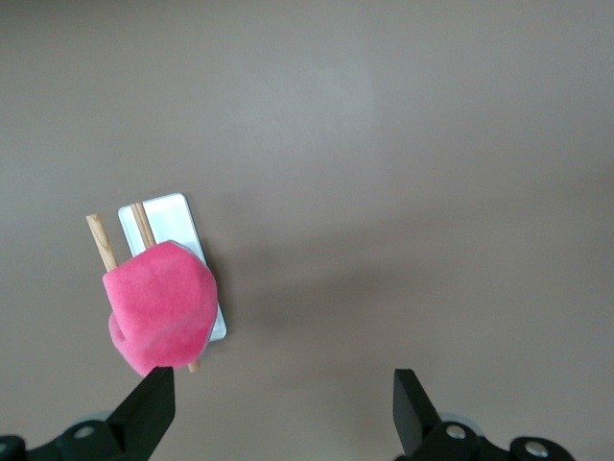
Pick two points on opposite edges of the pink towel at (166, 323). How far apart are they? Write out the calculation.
True size ≈ 15.9 cm
Endpoints: (149, 249), (176, 367)
Apparent size = √((176 - 149)² + (367 - 249)²) = 121 px
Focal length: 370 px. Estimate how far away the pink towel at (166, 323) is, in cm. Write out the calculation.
Distance from the camera = focal length · true size / apparent size = 370 · 15.9 / 121 = 48.6 cm
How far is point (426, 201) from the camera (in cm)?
55.1
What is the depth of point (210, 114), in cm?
53.1
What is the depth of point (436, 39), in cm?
50.7
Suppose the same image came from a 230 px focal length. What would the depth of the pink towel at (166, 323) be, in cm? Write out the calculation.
Distance from the camera = focal length · true size / apparent size = 230 · 15.9 / 121 = 30.2 cm
